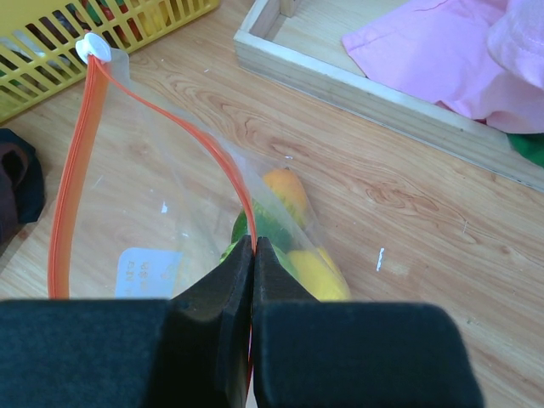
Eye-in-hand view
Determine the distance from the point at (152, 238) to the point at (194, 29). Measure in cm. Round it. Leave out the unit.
29
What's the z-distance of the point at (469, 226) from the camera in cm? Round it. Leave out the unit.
37
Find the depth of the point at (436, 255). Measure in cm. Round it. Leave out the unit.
36
